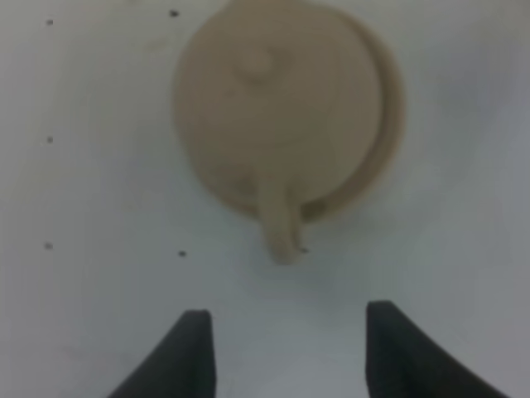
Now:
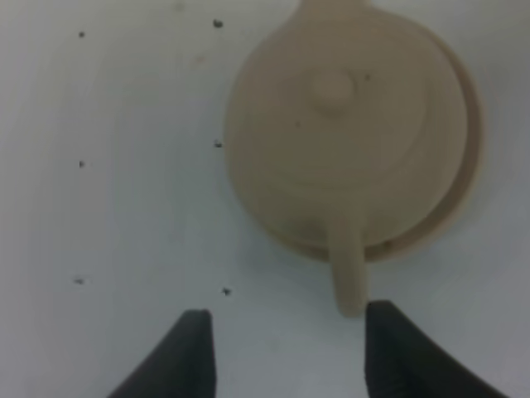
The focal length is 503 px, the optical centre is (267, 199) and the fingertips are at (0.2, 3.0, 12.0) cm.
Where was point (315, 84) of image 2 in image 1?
[246, 59]
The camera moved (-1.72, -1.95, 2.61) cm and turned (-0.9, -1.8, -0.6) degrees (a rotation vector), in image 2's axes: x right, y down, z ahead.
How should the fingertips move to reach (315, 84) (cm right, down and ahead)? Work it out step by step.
In image 1: (246, 59)
Lens distortion: small
With the camera's turn undone = (246, 59) rotated by (0.9, 1.8, 0.6) degrees = (263, 50)
Parallax in x = 263 - 315 = -52 px
Pixels from centre = 263 - 267 = -4 px
Depth = (focal length * move right - pixels from centre * move ahead) / parallax = (503 * (-1.72) - (-4) * 2.61) / (-52) = (-865.16 - (-10.44)) / (-52) = -854.72 / (-52) = 16.4 cm
Right of the camera = (x - centre x) * depth / focal length = (315 - 267) * 16.4 / 503 = 1.6 cm
Down from the camera = (y - centre y) * depth / focal length = (84 - 199) * 16.4 / 503 = -3.7 cm
From the fingertips = (right, down, depth) - fingertips = (1.6, -3.7, 16.4) - (0.2, 3.0, 12.0) = (1.4, -6.7, 4.4) cm
Would closing now pinch that exact spot? no
